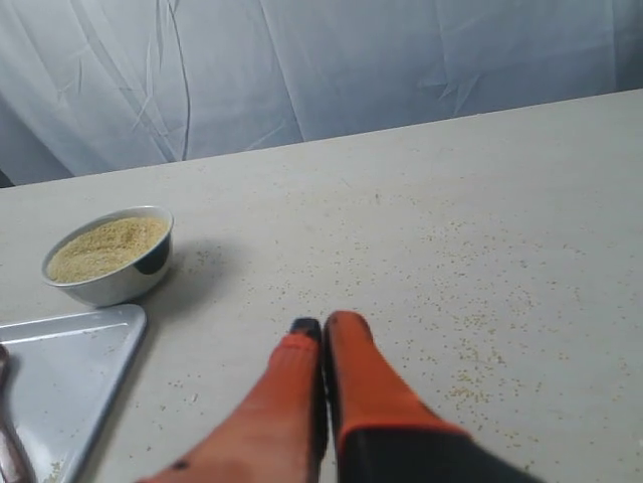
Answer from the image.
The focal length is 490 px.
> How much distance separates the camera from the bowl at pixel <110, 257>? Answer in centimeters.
49.4
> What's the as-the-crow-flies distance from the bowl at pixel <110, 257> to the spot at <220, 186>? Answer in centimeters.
21.1
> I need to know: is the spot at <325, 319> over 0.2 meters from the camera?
yes
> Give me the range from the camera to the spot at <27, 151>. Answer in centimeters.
102.0
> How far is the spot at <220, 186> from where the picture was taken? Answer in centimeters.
67.4
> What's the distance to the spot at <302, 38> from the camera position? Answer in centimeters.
76.9
